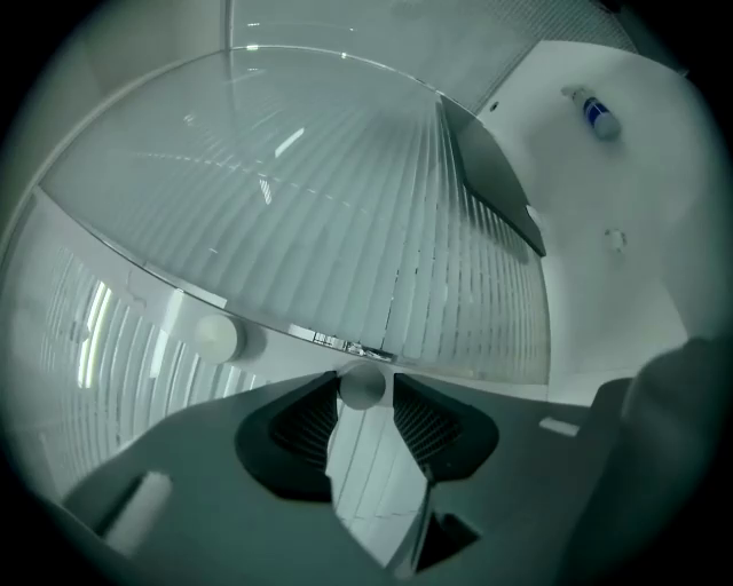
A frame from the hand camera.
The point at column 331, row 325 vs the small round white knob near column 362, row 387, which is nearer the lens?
The small round white knob near column 362, row 387 is nearer the lens.
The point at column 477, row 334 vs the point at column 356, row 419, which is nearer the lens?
The point at column 356, row 419 is nearer the lens.
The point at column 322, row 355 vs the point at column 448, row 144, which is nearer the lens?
The point at column 322, row 355 is nearer the lens.
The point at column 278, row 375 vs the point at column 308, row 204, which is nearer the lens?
The point at column 278, row 375 is nearer the lens.
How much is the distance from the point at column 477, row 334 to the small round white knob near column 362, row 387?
approx 157 millimetres
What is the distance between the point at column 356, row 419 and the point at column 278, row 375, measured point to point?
The distance is about 72 millimetres.
